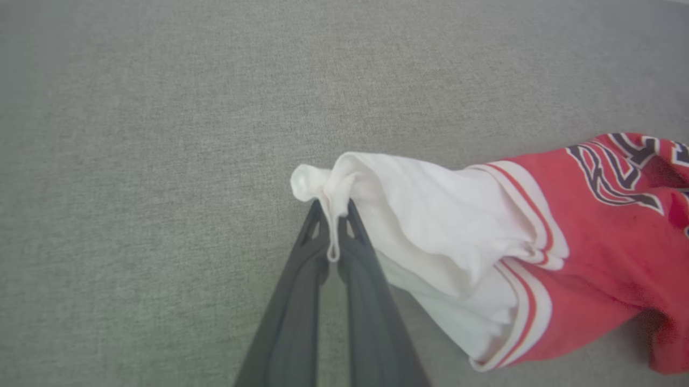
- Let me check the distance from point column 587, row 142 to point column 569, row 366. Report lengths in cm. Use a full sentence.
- The segment joining point column 587, row 142 and point column 569, row 366 has a length of 14.8 centimeters.
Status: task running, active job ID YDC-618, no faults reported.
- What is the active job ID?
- The active job ID is YDC-618.
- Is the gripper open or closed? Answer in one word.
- Closed
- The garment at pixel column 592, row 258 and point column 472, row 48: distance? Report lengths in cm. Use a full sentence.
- A string stretched from the garment at pixel column 592, row 258 to point column 472, row 48 would measure 18.0 centimeters.
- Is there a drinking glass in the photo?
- No
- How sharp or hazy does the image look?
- Slightly hazy and soft
